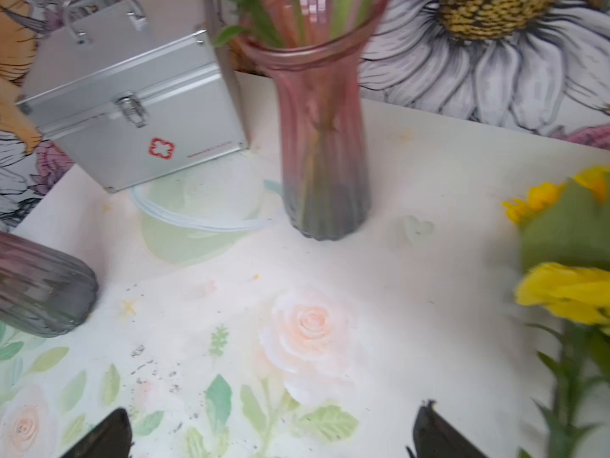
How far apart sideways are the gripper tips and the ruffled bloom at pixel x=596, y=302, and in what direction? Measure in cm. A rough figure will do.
22cm to the right

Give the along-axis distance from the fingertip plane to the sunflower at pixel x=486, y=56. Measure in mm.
around 322mm

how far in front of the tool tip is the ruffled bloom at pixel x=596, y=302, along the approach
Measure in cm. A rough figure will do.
around 10cm

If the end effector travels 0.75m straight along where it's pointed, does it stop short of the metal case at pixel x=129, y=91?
no

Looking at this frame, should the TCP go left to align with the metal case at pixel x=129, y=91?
yes

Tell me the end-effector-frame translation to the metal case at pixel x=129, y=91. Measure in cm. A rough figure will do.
18cm to the left, 10cm up, 33cm forward

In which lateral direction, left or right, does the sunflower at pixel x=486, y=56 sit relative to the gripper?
right

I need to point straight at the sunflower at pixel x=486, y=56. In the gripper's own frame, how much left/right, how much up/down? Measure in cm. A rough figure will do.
24cm to the right, 13cm up

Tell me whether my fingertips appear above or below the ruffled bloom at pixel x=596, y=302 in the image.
below

